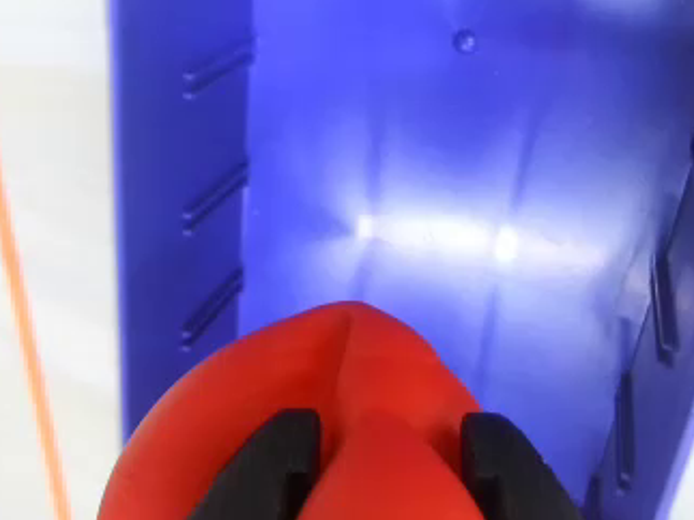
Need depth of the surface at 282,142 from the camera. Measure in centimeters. 21.4cm.
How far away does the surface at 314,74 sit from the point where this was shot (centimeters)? 20.4cm.
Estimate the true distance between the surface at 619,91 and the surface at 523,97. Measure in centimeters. 2.3cm.
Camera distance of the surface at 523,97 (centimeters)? 18.9cm.
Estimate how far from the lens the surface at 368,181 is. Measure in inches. 8.3in.
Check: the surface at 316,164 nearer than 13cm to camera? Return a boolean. False
